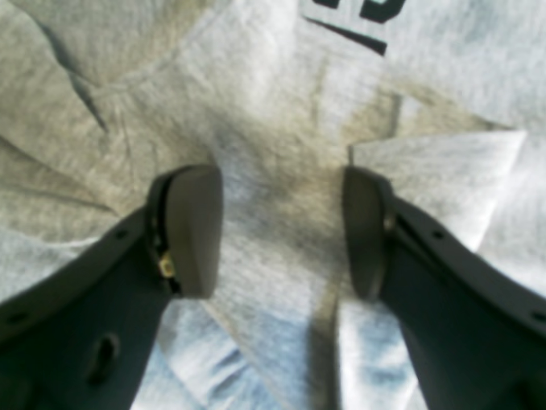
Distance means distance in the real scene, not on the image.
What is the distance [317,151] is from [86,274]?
0.07 m

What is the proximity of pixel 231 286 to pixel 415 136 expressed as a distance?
0.08m

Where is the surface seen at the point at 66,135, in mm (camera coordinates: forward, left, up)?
(109, 71, 24)

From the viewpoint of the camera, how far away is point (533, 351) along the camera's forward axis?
1.88 inches

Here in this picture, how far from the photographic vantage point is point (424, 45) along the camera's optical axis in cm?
11.3

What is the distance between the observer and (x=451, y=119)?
109 mm

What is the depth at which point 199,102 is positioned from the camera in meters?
0.10

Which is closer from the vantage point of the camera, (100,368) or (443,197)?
(100,368)

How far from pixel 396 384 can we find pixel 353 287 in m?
0.04

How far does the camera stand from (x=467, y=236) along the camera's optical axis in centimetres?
10.0

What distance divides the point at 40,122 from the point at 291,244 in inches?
3.79

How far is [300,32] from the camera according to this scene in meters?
0.11

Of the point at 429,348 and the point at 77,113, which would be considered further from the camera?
the point at 77,113

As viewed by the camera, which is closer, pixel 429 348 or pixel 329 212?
pixel 429 348

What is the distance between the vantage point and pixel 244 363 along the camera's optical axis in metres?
0.12

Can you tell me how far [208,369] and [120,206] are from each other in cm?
6.7

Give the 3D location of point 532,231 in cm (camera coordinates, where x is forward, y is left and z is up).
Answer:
(11.0, -9.5, -1.0)

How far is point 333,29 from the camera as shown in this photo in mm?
114

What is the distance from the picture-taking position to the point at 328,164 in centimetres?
10.4

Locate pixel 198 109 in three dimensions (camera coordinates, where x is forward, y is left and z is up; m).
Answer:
(0.104, 0.025, 0.032)

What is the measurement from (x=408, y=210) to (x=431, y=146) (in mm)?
31
